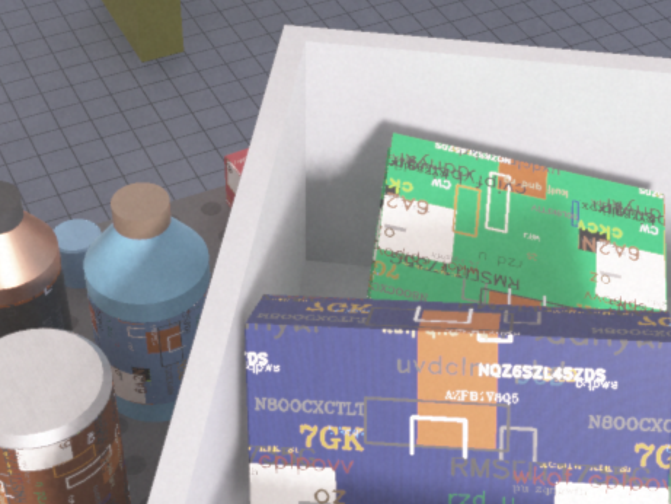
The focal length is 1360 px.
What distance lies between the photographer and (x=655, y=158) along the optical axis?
30.16 inches

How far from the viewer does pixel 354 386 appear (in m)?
0.596

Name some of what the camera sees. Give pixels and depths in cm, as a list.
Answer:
- can (45,450): 62.2 cm
- box (462,415): 59.2 cm
- bottle (146,299): 70.1 cm

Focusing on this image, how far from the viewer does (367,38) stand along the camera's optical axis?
746 millimetres

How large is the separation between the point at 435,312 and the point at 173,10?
1.645 meters

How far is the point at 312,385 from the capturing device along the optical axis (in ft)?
1.965

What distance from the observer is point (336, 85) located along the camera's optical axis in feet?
2.496

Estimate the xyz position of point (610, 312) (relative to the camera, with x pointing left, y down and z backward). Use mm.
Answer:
(-122, 27, -602)

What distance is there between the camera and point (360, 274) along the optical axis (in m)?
0.849

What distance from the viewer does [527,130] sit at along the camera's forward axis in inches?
30.10

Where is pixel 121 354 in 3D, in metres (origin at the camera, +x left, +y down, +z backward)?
(0.115, 0.055, -0.732)

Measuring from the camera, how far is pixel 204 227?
883 mm
